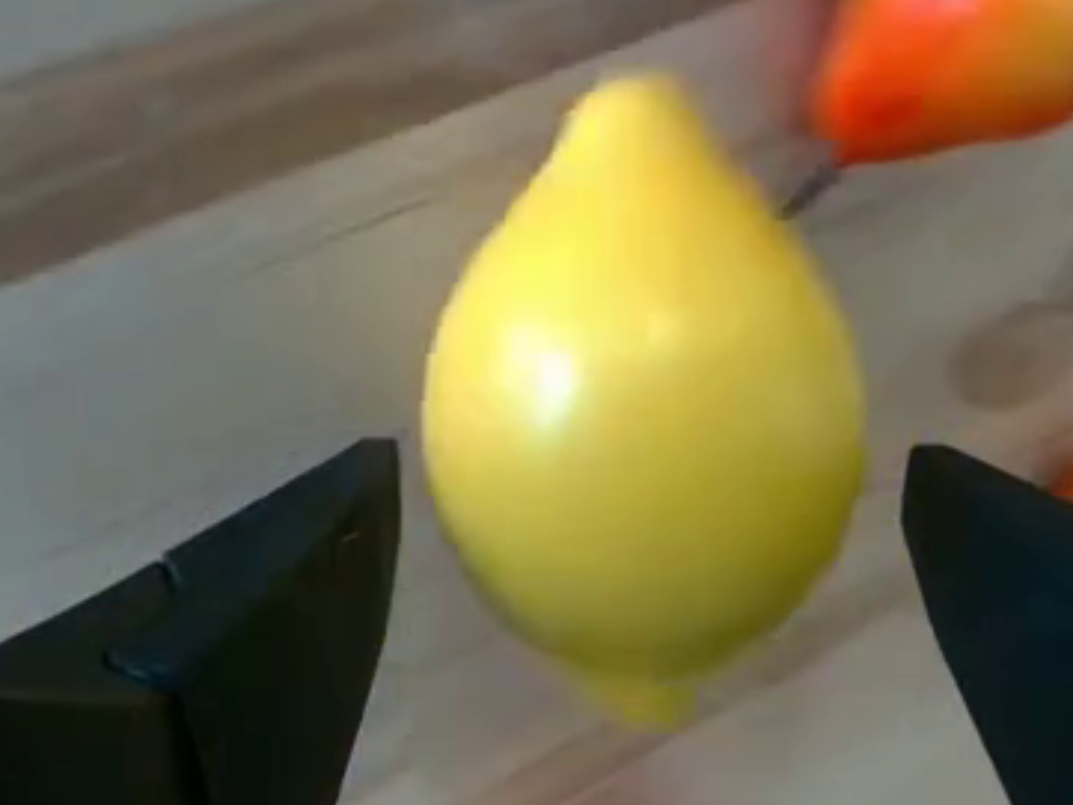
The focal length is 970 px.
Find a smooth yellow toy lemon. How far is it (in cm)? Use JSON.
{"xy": [643, 405], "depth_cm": 8.2}
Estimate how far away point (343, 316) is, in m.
0.108
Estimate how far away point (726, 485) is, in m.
0.084
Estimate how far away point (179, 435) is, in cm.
10.5
